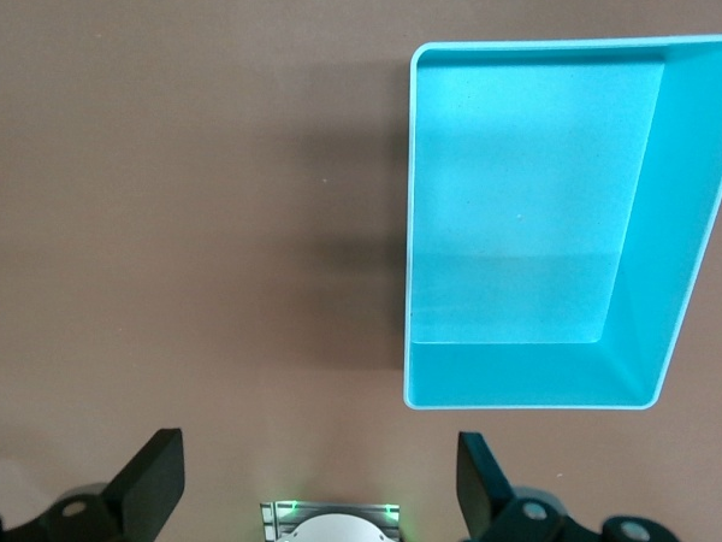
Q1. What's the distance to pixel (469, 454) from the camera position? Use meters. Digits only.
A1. 0.131

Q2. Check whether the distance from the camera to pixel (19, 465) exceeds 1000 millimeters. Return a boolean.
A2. false

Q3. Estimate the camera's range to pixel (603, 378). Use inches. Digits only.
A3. 18.8

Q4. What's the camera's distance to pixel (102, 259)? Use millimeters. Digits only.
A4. 504

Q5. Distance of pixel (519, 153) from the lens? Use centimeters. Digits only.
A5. 44.4

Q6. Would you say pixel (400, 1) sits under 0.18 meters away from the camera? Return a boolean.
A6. false

